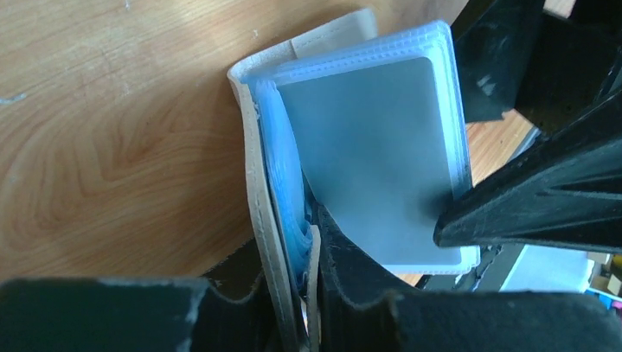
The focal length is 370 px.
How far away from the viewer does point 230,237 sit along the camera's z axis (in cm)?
13.8

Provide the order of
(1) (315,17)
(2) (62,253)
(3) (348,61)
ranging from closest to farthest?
(2) (62,253) < (3) (348,61) < (1) (315,17)

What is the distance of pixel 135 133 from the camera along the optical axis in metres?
0.11

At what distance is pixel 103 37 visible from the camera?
3.78 inches

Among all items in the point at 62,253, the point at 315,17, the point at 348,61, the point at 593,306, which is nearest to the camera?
the point at 593,306

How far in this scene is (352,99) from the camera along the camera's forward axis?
12.5 centimetres

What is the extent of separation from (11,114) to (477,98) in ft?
0.58

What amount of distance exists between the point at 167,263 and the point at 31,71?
6.7 cm

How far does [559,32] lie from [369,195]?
10.6cm

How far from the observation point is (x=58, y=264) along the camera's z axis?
0.326 ft

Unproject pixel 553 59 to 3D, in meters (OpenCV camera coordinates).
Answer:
(0.106, -0.051, 0.163)

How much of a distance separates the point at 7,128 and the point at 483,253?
1.123ft

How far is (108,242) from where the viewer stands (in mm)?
108

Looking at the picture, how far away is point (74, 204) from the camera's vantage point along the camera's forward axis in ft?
0.33

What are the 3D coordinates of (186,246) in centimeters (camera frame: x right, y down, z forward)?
(-4.2, 2.4, 12.6)

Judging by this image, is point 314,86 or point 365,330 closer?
point 365,330

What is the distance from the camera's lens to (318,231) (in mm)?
111

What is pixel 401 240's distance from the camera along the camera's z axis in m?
0.15

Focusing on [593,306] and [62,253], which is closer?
[593,306]

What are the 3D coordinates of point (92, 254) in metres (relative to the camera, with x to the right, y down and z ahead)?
(-0.062, 0.023, 0.105)

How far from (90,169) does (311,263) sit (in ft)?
0.21

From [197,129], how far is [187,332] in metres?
0.10

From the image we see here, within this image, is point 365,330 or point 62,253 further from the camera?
point 62,253
